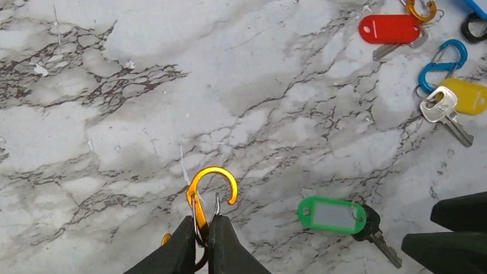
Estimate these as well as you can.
Question: Seen in the photo, is the yellow tag at 471,94 positioned left or right of the green-tagged key at 320,213?
Answer: Right

Question: For grasp planning: is the width of the green-tagged key at 320,213 less than 10 mm? Answer yes or no.
Answer: No

Question: Seen in the photo, is the red tag at 379,28 positioned left or right of the yellow tag at 471,94?
Answer: Left

Question: Suppose the fingers open to 10 mm. Is the red tag at 379,28 too wide to slip between them? Answer yes or no.
Answer: Yes

Question: Moving the blue clip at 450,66 toward the green-tagged key at 320,213: is that a move to the left or to the right in this view?
Answer: Left

Question: On screen, must the silver key at 437,111 move down or up to reach the red tag at 379,28?
Answer: Up

Question: The spot occupied by the silver key at 437,111 is where the green-tagged key at 320,213 needs to end up; what move in the camera's left/right, up/down and forward/back directions gets it there?
Answer: Right 95 mm, up 75 mm, forward 20 mm

